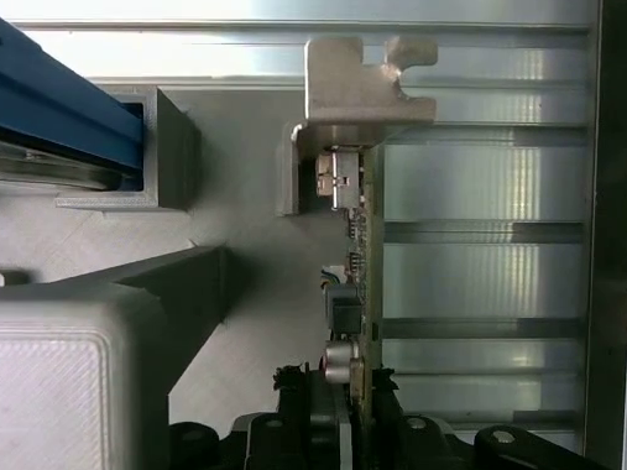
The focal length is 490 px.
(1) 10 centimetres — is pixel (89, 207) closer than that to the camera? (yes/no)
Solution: No.
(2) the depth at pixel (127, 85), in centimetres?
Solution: 19.2 centimetres from the camera.
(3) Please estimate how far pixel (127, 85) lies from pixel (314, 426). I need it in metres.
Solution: Best guess: 0.149 metres.
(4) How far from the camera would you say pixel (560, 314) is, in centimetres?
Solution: 19.9 centimetres, roughly.
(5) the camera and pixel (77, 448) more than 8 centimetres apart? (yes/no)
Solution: No.
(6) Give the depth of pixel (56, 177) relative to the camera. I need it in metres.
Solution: Depth: 0.120 metres.
